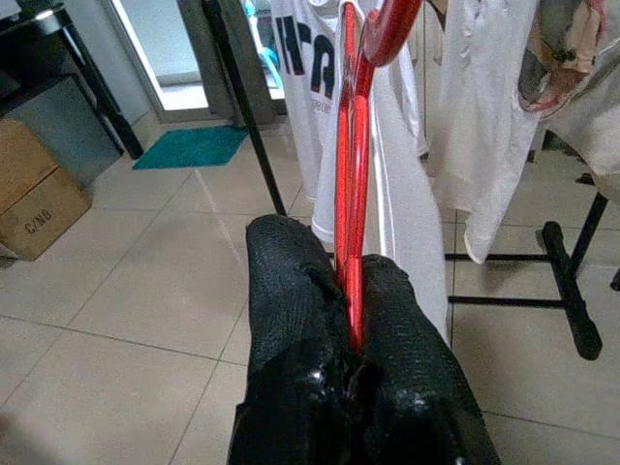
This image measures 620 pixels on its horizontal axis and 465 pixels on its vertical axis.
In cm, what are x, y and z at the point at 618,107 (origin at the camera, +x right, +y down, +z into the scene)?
(46.1, -18.1, 58.2)

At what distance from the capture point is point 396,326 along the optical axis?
6.2 centimetres

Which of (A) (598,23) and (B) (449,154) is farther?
(B) (449,154)

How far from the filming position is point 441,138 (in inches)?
29.57

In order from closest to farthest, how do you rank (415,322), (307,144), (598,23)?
(415,322) < (598,23) < (307,144)

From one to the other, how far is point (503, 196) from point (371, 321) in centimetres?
71.0

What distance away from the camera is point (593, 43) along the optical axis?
459 millimetres

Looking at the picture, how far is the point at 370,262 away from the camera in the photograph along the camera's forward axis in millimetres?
80

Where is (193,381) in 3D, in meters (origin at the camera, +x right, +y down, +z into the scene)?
(-0.298, 0.389, 0.992)

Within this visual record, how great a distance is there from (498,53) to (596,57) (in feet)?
0.41

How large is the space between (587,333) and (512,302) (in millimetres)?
157

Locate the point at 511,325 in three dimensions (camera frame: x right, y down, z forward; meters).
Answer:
(0.478, 0.229, 0.920)

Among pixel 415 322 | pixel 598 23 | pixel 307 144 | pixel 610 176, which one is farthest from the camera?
pixel 307 144

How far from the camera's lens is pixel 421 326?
0.06 metres

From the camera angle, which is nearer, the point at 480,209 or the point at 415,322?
the point at 415,322

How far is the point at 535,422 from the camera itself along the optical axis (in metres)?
0.79

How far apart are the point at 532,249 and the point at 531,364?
0.34m

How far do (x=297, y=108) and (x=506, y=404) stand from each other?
2.497 ft

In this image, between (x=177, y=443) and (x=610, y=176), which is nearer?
(x=610, y=176)

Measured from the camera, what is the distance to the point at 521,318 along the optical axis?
927mm

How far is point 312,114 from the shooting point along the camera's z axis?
0.80 meters

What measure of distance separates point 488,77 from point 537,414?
0.67 metres

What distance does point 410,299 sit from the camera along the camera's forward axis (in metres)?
0.07
